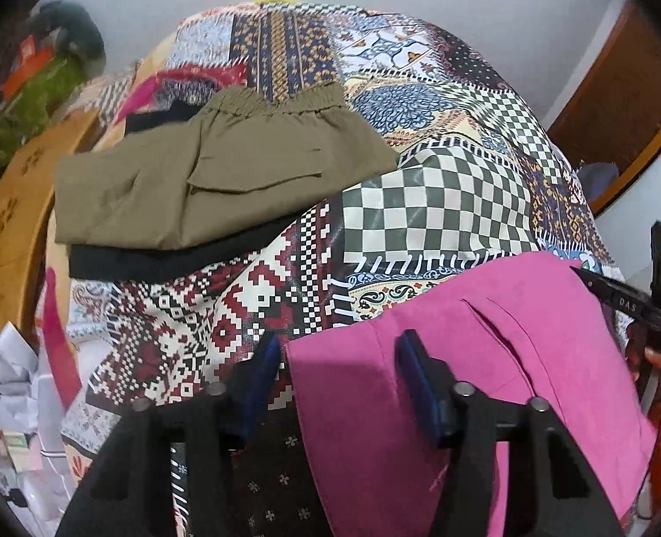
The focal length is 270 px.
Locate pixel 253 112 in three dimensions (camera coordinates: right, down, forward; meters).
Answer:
(-0.087, -0.172, 0.254)

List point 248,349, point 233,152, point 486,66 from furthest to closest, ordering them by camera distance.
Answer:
point 486,66, point 233,152, point 248,349

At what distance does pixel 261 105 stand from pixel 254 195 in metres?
0.146

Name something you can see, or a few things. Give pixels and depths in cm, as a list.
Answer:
- patchwork bedspread (426,206): 17.1 cm
- pink pants (492,382): 9.1 cm
- folded olive garment (215,171): 21.2 cm

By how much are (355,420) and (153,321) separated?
193mm

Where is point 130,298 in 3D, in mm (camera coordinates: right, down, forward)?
(-172, 26, 184)

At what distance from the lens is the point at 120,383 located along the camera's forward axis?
0.483 ft

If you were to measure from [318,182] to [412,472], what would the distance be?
195 millimetres

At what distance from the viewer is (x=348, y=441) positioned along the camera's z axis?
0.079 meters

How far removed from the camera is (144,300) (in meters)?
0.181

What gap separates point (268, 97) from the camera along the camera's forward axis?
34.1cm

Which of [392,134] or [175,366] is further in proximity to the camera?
[392,134]

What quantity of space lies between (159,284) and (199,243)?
51mm

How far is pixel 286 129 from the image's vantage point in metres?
0.237

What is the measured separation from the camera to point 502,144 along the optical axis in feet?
0.743

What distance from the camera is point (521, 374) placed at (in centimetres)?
9.1

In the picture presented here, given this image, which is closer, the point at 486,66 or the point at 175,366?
the point at 175,366

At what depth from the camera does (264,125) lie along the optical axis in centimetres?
24.0
